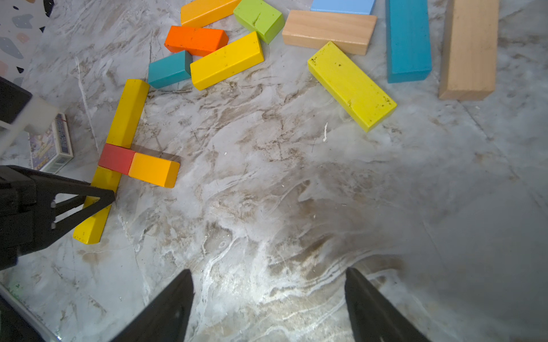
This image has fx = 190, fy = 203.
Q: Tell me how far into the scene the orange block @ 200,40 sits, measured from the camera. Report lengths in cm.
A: 24.3
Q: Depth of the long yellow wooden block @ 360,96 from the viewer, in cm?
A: 17.2
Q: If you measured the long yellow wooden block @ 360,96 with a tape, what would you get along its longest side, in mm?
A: 89
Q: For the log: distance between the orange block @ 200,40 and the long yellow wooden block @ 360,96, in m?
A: 0.204
